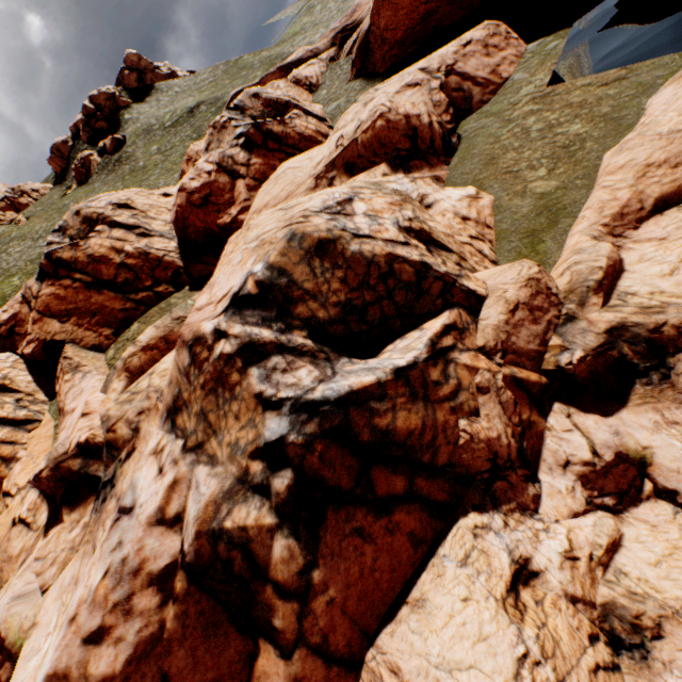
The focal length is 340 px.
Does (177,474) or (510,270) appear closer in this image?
(177,474)

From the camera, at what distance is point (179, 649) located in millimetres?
6695

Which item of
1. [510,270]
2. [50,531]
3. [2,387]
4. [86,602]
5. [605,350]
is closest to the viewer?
[86,602]

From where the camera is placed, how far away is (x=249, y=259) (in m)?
9.68

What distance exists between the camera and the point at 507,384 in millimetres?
8414

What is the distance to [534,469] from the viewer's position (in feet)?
27.1

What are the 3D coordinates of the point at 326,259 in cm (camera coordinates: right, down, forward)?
(-37, -212, 887)

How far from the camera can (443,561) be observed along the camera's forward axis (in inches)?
270

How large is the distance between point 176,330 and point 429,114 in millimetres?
17826

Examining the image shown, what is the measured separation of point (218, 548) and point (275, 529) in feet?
4.01

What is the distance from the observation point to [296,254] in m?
8.84

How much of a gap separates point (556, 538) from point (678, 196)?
388 inches

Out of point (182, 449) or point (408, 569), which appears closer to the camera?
point (408, 569)

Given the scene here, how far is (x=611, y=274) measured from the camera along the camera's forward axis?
29.7 ft

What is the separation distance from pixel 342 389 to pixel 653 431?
6979mm

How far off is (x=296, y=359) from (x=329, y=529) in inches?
142

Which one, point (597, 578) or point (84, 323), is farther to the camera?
point (84, 323)

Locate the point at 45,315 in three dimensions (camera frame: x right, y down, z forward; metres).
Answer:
(-21.44, -1.82, 24.72)

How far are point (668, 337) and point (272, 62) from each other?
2369 inches

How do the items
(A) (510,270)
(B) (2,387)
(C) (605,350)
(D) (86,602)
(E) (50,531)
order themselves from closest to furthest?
(D) (86,602)
(C) (605,350)
(A) (510,270)
(E) (50,531)
(B) (2,387)

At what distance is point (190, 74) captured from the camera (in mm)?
66312

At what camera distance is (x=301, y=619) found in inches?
256

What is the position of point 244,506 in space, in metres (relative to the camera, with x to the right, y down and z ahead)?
(-1.95, 3.35, 6.90)
